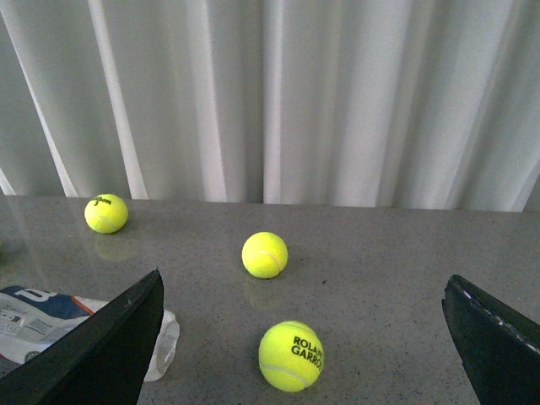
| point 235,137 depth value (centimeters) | 64.0 |
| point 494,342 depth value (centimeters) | 7.9 |
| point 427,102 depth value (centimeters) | 62.2 |
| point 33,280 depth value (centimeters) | 49.8 |
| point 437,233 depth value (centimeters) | 62.4 |
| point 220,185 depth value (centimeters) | 68.6 |
